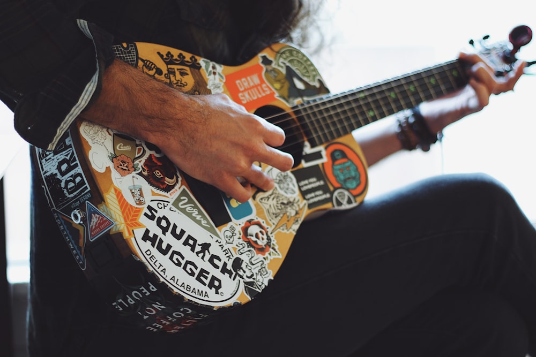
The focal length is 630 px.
which of the guitar neck at column 376, row 101 and the sticker at column 186, row 252 does the camera see from farther away
My answer is the guitar neck.
Estimate how far the beaded bracelet at column 421, row 130 lies from the guitar neck at column 376, row 101 in the physical scene.
Somewhere around 15.2 centimeters.
At what distance from the camera does the beaded bracelet at column 421, row 130 appear?
The depth is 116.2 centimeters.
Judging from the image, how far is the acoustic guitar at column 194, row 221 from the sticker at column 186, row 252?
Looks like 4.5 centimeters.
Give the depth of the acoustic guitar at column 194, row 221 relative to the camera.
Close to 80.6 centimeters.
If you measured from the camera, would the surface at column 185, row 297 or the surface at column 474, row 191 be closer?
The surface at column 185, row 297 is the nearer one.
